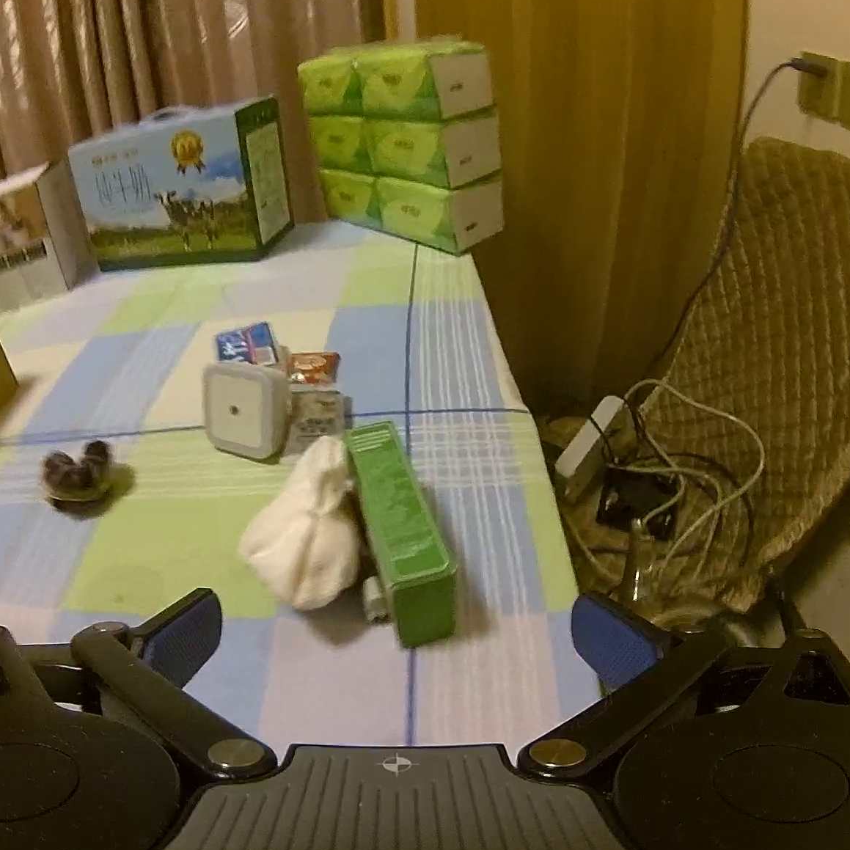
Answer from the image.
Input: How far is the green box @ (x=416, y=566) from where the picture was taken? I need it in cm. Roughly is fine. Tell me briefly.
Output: Approximately 25 cm.
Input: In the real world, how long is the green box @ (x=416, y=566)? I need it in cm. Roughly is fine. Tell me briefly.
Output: About 13 cm, I think.
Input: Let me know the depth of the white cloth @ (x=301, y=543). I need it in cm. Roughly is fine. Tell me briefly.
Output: It's 26 cm away.
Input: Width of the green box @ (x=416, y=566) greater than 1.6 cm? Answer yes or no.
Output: Yes
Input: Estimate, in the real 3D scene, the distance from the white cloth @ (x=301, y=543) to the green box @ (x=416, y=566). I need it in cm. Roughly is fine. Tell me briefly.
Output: Roughly 6 cm.
